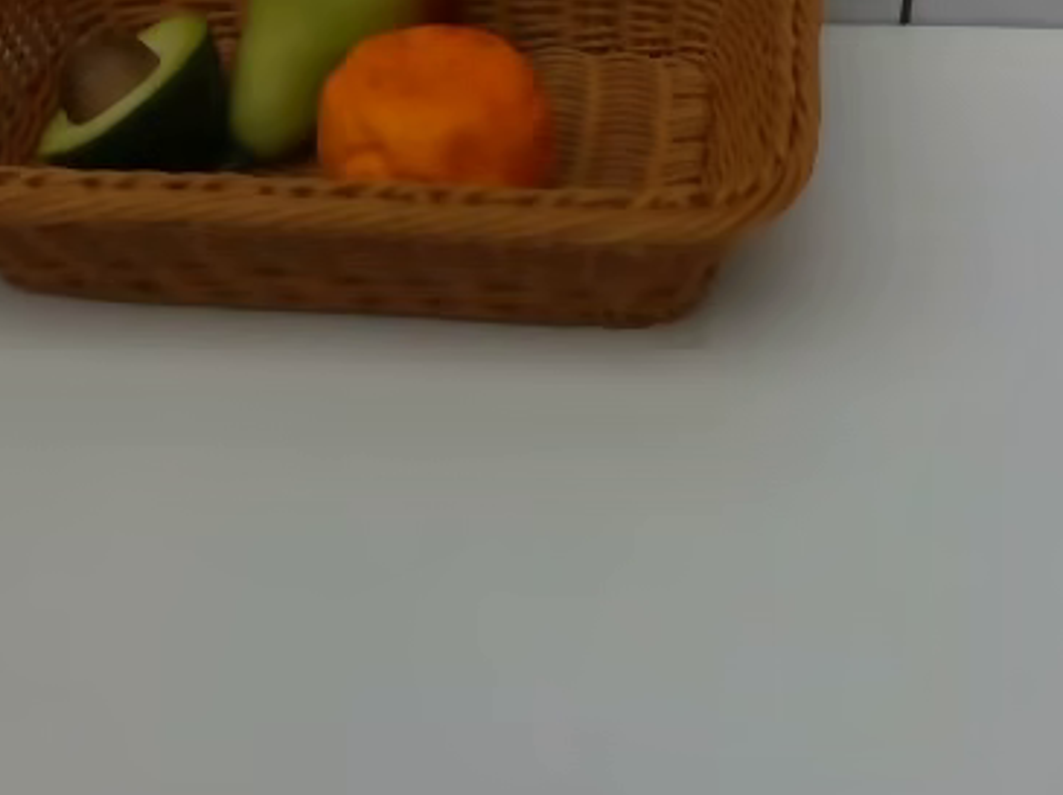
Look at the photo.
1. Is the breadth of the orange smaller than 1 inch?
nope
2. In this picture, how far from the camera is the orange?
approx. 20.9 inches
